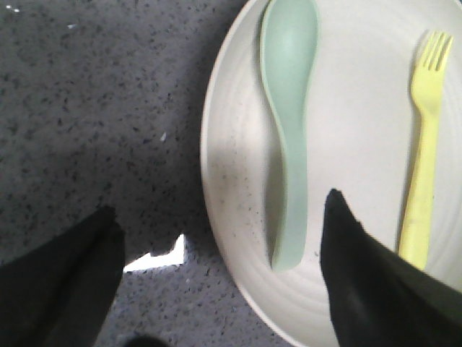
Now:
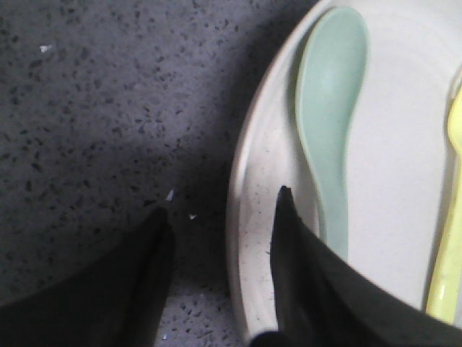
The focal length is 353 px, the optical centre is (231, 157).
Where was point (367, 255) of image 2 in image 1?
hidden
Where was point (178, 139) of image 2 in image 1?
[164, 93]
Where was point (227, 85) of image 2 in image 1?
[203, 52]
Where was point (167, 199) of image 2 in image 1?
[156, 139]
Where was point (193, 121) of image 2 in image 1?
[176, 79]
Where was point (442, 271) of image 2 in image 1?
[411, 216]
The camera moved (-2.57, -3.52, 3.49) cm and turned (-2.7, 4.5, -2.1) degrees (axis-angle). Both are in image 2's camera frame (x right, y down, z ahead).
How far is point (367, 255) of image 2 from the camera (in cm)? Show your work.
Same point in image 1: hidden, so can't triangulate
Depth by eye ~ 19.2 cm
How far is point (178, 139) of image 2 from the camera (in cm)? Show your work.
Same point in image 1: (164, 93)
Lens distortion: small
With the camera's turn undone = (164, 93) rotated by (2.7, -4.5, 2.1) degrees = (137, 71)
Disparity in y = 71 - 139 = -68 px
Pixels from centre = 71 - 157 = -86 px
Depth = (focal length * move down - pixels from centre * move ahead) / disparity = (353 * (-3.52) - (-86) * 3.49) / (-68) = (-1242.56 - (-300.14)) / (-68) = -942.42 / (-68) = 13.9 cm
